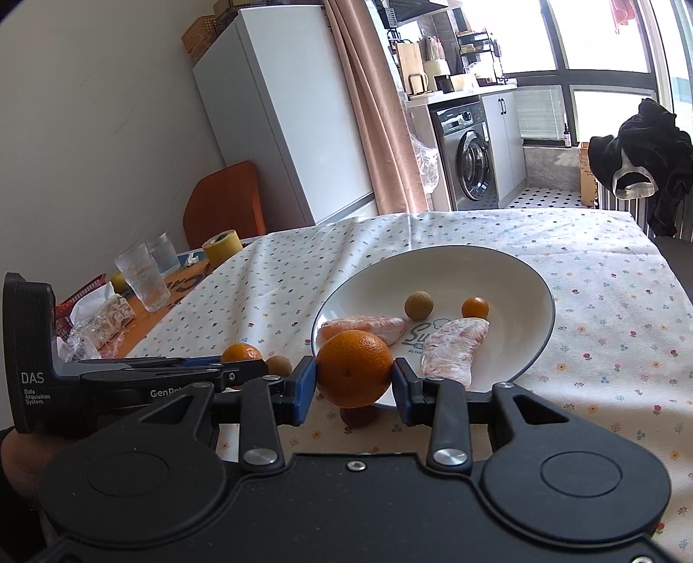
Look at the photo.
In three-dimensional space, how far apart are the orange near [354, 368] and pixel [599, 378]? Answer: About 19.4 centimeters
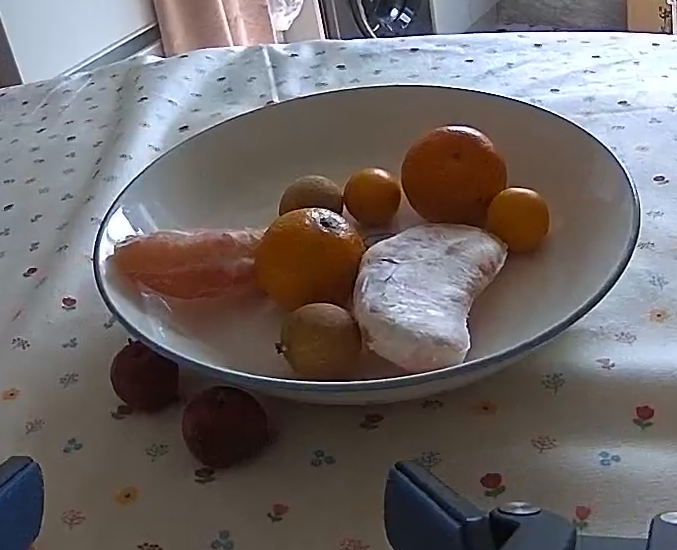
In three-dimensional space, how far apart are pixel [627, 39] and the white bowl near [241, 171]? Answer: About 32.2 centimeters
